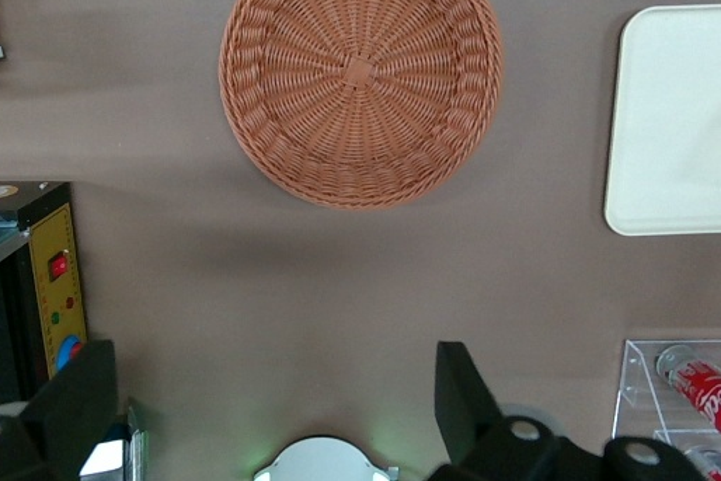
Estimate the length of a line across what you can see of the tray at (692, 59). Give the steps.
Real size: about 26.6 cm
Opposite edges: (685, 7), (685, 233)
Size in pixels = 233 - 7 = 226 px
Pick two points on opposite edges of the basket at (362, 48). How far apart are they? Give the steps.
Real size: about 28.9 cm
Opposite edges: (220, 65), (501, 65)
Size in pixels = 501 - 220 = 281 px
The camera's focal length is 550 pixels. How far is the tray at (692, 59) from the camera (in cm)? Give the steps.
Distance from the camera = focal length * real size / size in pixels = 550 * 26.6 / 226 = 64.7 cm
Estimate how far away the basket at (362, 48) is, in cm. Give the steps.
Distance from the camera = focal length * real size / size in pixels = 550 * 28.9 / 281 = 56.6 cm
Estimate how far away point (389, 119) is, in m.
0.620
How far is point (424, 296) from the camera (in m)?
0.688
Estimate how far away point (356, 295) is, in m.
0.689
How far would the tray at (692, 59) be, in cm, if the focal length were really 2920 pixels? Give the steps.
Distance from the camera = focal length * real size / size in pixels = 2920 * 26.6 / 226 = 343.7 cm
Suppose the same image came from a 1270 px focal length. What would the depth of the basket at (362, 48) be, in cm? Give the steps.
Distance from the camera = focal length * real size / size in pixels = 1270 * 28.9 / 281 = 130.6 cm
